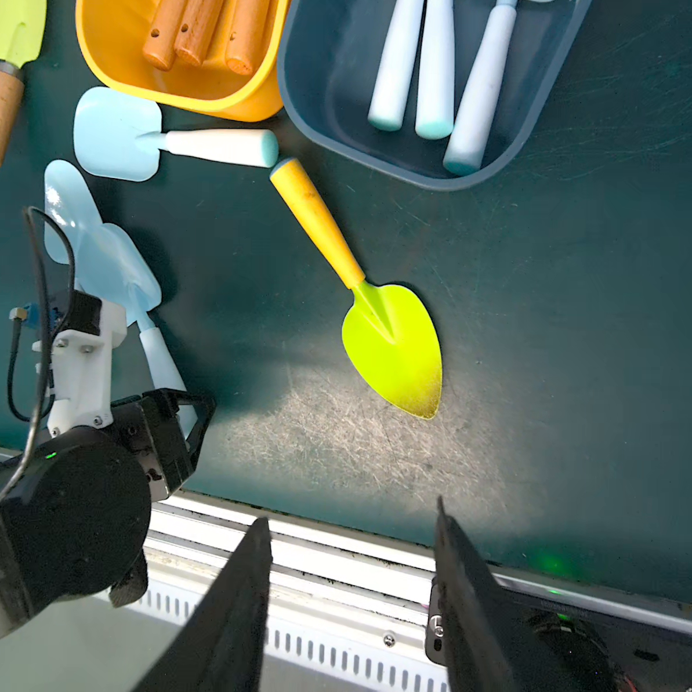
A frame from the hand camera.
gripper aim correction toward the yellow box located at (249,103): left by 7.2 centimetres, up by 9.5 centimetres
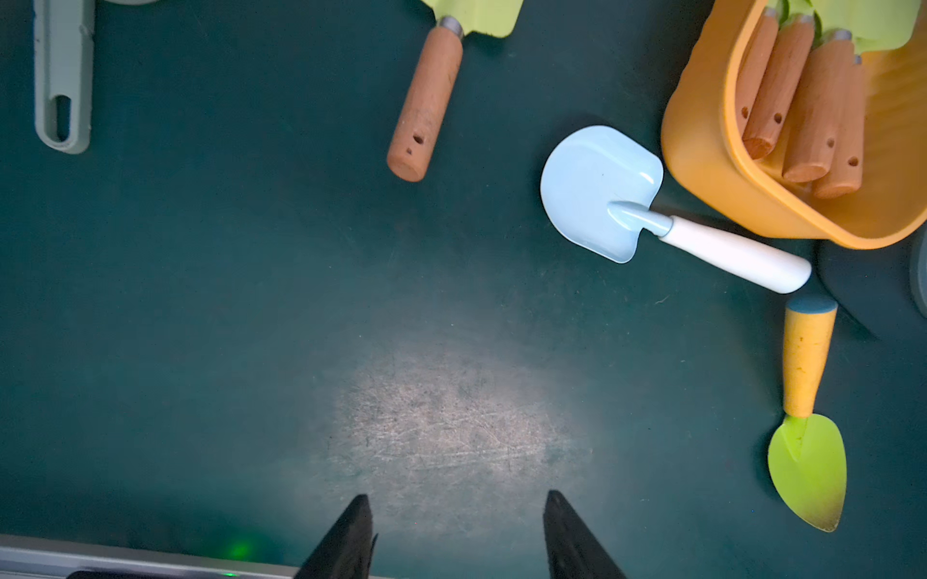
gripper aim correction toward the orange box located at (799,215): right by 19.2 centimetres, up by 4.8 centimetres
